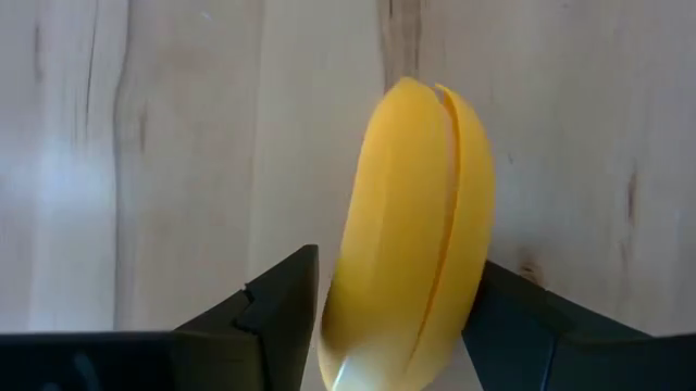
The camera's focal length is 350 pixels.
distance from camera to pixel x=299, y=121 (inches) ... 4.7
camera range to pixel x=424, y=191 (inches) ... 3.0
pixel x=234, y=25 range from camera (inches) ... 4.9
pixel x=171, y=308 ↔ pixel x=609, y=130 distance (inches) ... 6.2
closer: pixel x=123, y=206 or pixel x=609, y=130 ... pixel x=609, y=130
sensor-to-pixel x=171, y=308 distance (inches) ... 4.9
